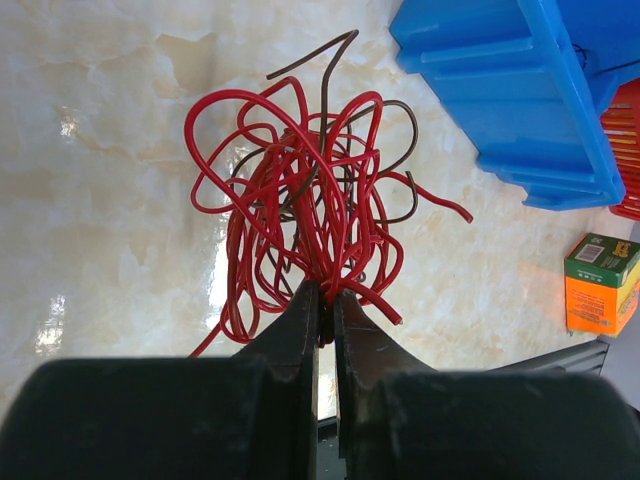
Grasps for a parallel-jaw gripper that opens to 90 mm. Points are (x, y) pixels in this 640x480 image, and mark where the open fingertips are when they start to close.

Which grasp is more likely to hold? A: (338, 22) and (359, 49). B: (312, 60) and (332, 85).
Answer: B

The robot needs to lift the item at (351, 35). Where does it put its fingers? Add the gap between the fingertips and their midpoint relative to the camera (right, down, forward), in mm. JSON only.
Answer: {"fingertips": [[309, 21], [343, 103]], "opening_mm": 52, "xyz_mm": [1, -110, 242]}

